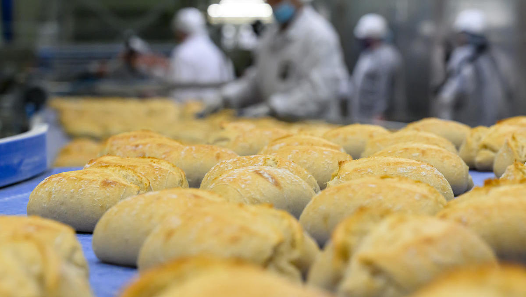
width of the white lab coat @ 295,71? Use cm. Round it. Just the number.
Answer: 56
